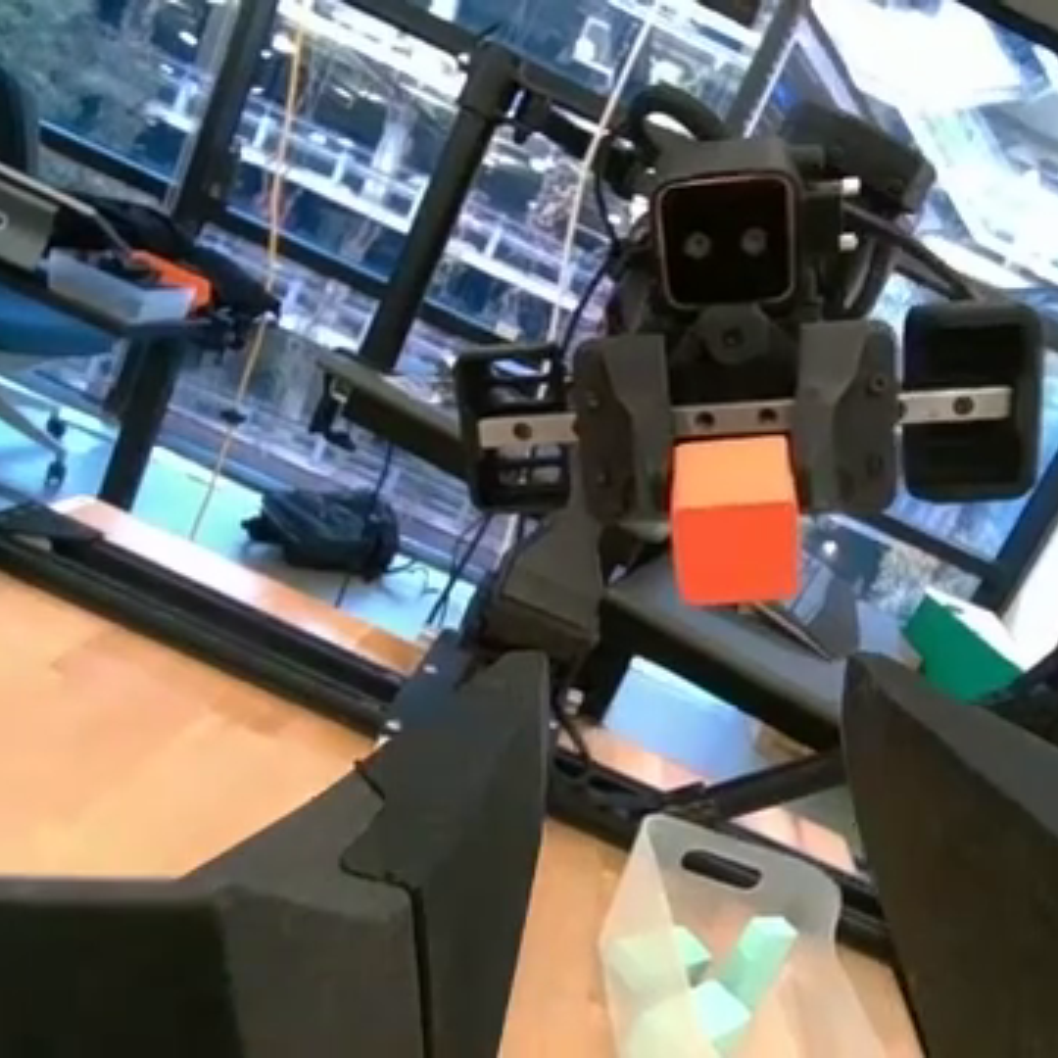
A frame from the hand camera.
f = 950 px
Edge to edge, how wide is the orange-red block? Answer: 31 mm
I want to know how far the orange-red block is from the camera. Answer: 235 mm
